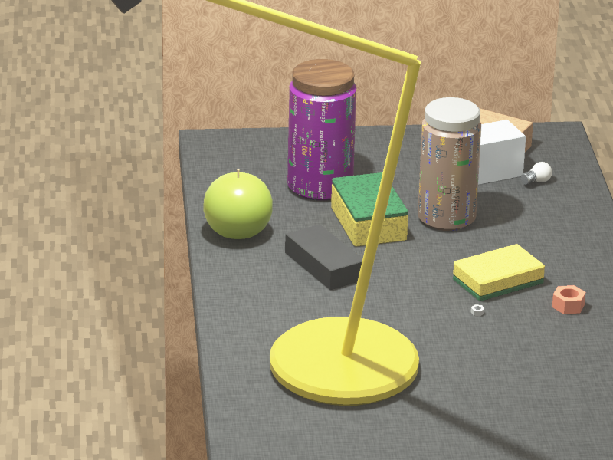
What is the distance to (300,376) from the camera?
2.634 meters

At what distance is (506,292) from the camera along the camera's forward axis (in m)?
2.824

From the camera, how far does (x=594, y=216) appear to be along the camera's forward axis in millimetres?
2987

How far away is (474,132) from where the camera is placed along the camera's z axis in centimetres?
289.3

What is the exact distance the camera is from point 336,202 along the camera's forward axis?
9.718 ft

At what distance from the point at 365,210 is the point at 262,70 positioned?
0.548m

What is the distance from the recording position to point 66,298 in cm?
437.2

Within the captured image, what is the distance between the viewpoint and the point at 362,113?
344.7 cm

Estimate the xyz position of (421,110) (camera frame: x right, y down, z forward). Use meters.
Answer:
(0.156, -0.162, 3.453)

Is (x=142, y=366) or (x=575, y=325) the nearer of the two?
(x=575, y=325)

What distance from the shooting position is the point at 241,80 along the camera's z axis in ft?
11.180

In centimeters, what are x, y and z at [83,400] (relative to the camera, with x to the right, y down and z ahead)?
(-36.1, 27.6, 409.4)

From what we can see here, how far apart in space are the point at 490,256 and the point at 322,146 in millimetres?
254

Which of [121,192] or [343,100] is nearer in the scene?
[343,100]

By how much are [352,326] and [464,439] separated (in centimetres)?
17.9

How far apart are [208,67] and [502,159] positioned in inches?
20.60

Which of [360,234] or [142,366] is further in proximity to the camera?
[142,366]
